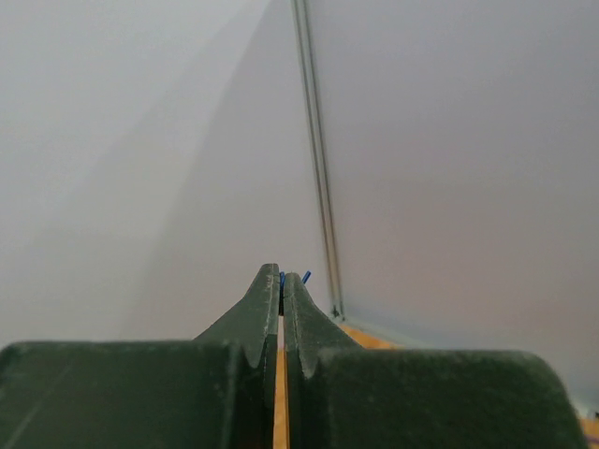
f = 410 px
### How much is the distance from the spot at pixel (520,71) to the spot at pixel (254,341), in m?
0.803 m

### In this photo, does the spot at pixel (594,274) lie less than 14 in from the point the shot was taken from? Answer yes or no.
no

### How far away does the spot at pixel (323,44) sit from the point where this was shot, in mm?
953 mm

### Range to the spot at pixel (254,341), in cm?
8.2 cm

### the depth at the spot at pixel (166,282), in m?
0.787 m

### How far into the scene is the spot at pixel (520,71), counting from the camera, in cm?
71.7 cm

